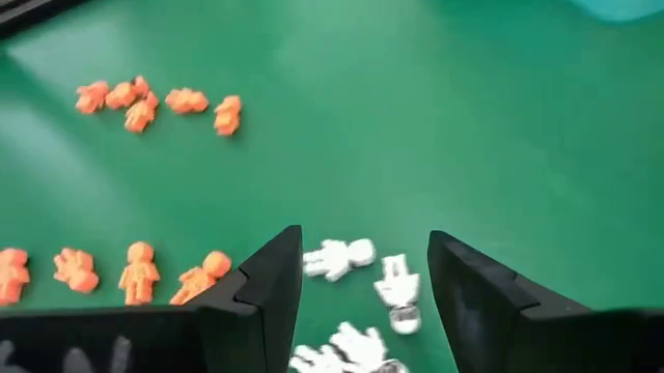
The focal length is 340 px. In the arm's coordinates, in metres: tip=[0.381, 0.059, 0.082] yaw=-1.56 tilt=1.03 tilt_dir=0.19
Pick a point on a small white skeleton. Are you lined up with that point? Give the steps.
Small white skeleton: pixel (397, 288)
Spot straight below the gripper: (389, 297)
Error right in the picture ~ 0.004 m
Error up in the picture ~ 0.004 m
Picture right, in the arm's axes = (cos(yaw), sin(yaw)) = (cos(-1.56), sin(-1.56)) = (0.011, -1.000)
Picture up, in the arm's axes = (-sin(yaw), cos(yaw)) = (1.000, 0.011)
Move = error right * picture right + error up * picture up = 0.004 * (0.011, -1.000) + 0.004 * (1.000, 0.011) = (0.004, -0.004) m
New position = tip + move = (0.381, 0.059) + (0.004, -0.004) = (0.385, 0.055) m
Distance to move = sqrt(0.004**2 + (-0.004)**2) = 0.006 m
Lined up (within 0.02 m)? 0.006 < 0.02, so yes
